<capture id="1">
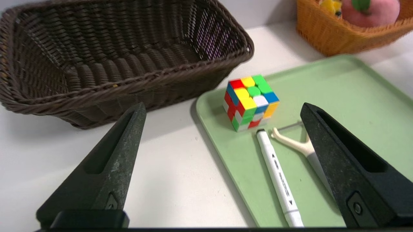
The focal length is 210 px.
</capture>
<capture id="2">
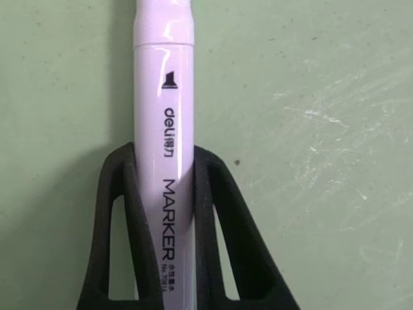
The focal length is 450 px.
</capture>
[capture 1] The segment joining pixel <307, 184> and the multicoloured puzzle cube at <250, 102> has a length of 132 millimeters.
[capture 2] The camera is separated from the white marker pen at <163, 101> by 111 millimeters.
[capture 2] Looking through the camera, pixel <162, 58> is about 111 millimeters away.
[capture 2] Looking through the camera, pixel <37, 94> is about 121 millimeters away.
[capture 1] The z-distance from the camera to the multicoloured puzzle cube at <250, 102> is 277 millimeters.
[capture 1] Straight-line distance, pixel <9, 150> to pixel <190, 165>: 239 millimeters.
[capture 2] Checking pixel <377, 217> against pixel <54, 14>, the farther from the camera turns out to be pixel <377, 217>.
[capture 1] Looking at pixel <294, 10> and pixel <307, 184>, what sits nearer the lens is pixel <307, 184>.
